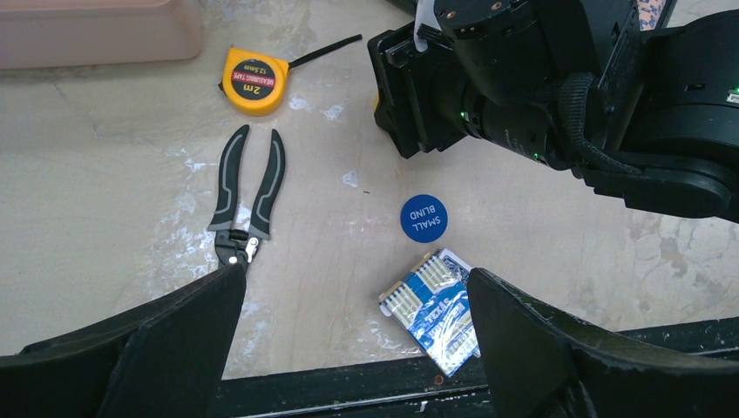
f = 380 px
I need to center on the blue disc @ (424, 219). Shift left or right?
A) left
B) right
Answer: B
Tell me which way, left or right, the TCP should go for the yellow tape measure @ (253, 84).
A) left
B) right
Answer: A
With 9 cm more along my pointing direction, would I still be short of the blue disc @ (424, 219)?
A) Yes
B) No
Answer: A
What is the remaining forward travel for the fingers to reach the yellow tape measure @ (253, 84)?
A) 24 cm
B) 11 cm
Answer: A
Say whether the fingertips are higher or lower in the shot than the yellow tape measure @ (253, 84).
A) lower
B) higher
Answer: A
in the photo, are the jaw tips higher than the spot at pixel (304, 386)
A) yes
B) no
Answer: A
